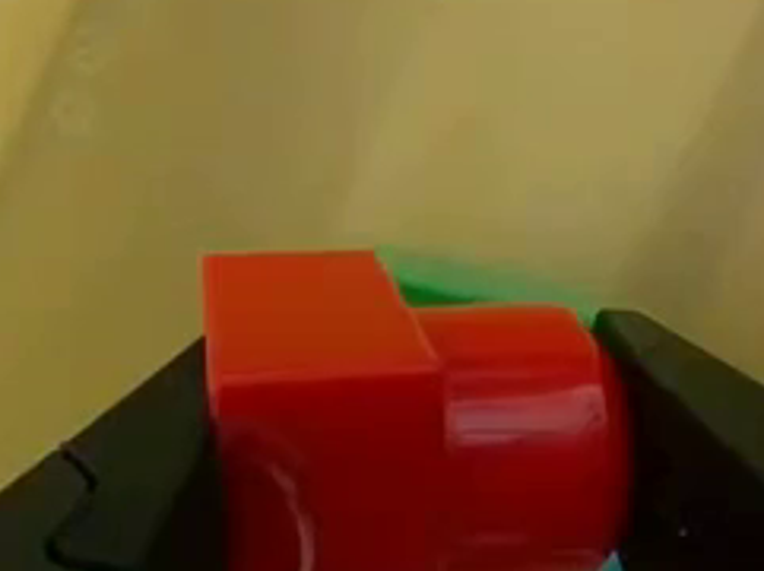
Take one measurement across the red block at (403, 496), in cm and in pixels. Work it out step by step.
True span: about 3.4 cm
Edges: (226, 496), (622, 496)
Span in pixels = 622 - 226 = 396 px
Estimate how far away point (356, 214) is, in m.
0.16
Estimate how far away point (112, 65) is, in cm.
16.1
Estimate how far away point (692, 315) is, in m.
0.16
